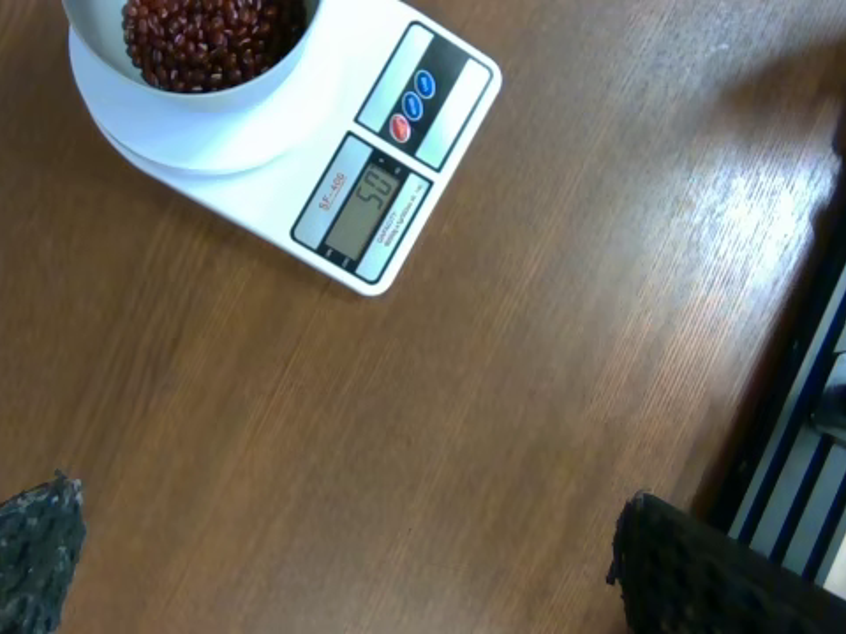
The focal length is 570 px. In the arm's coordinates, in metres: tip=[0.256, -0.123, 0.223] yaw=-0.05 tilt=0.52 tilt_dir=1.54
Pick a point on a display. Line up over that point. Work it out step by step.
Display: pixel (376, 191)
Spot straight below the gripper: (361, 403)
Gap right in the image ≈ 0.008 m
Gap up in the image ≈ 0.119 m
Image right, in the arm's axes = (cos(yaw), sin(yaw)) = (cos(-0.05), sin(-0.05)) = (0.999, -0.050)
Image up, in the arm's axes = (-sin(yaw), cos(yaw)) = (0.050, 0.999)
Move = gap right × image right + gap up × image up = 0.008 × (0.999, -0.050) + 0.119 × (0.050, 0.999) = (0.014, 0.118) m
New position = tip + move = (0.256, -0.123) + (0.014, 0.118) = (0.270, -0.005) m
Length of the move = √(0.014² + 0.118²) = 0.119 m
Lined up already (within 0.02 m)? 0.119 ≥ 0.02, so no
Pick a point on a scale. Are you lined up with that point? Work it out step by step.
Scale: pixel (325, 166)
Spot straight below the gripper: (361, 403)
Gap right in the image ≈ -0.021 m
Gap up in the image ≈ 0.130 m
Image right, in the arm's axes = (cos(yaw), sin(yaw)) = (cos(-0.05), sin(-0.05)) = (0.999, -0.050)
Image up, in the arm's axes = (-sin(yaw), cos(yaw)) = (0.050, 0.999)
Move = gap right × image right + gap up × image up = -0.021 × (0.999, -0.050) + 0.130 × (0.050, 0.999) = (-0.014, 0.131) m
New position = tip + move = (0.256, -0.123) + (-0.014, 0.131) = (0.242, 0.008) m
Length of the move = √((-0.014)² + 0.131²) = 0.132 m
Lined up (within 0.02 m)? 0.132 ≥ 0.02, so no
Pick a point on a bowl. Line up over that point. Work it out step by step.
Bowl: pixel (249, 95)
Spot straight below the gripper: (361, 403)
Gap right in the image ≈ -0.052 m
Gap up in the image ≈ 0.148 m
Image right, in the arm's axes = (cos(yaw), sin(yaw)) = (cos(-0.05), sin(-0.05)) = (0.999, -0.050)
Image up, in the arm's axes = (-sin(yaw), cos(yaw)) = (0.050, 0.999)
Move = gap right × image right + gap up × image up = -0.052 × (0.999, -0.050) + 0.148 × (0.050, 0.999) = (-0.045, 0.150) m
New position = tip + move = (0.256, -0.123) + (-0.045, 0.150) = (0.211, 0.027) m
Length of the move = √((-0.045)² + 0.150²) = 0.157 m
Lined up already (within 0.02 m)? 0.157 ≥ 0.02, so no
